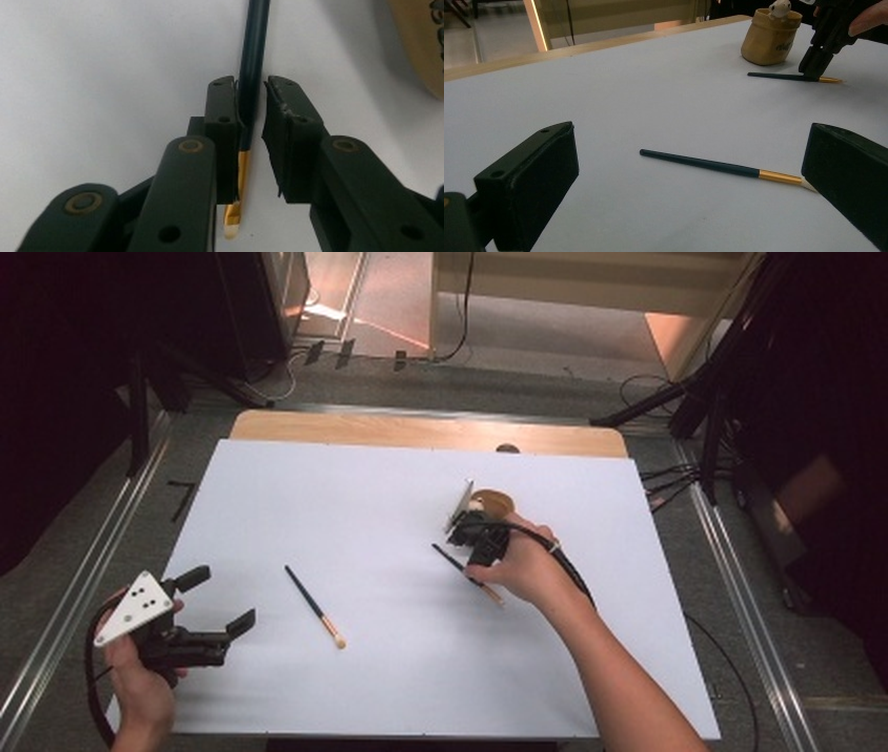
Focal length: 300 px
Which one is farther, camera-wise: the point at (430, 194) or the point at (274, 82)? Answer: The point at (430, 194) is farther.
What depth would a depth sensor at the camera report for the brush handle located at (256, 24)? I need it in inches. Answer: Depth: 4.0 inches.
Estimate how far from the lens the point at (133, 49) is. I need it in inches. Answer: It's about 4.3 inches away.
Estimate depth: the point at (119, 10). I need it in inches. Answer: Approximately 4.1 inches.
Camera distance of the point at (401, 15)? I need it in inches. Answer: It's about 3.4 inches away.
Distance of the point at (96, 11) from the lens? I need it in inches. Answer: 4.2 inches or so.
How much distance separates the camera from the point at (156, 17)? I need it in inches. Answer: The camera is 4.1 inches from the point at (156, 17).
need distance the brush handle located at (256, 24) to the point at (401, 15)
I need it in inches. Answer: About 1.8 inches apart.
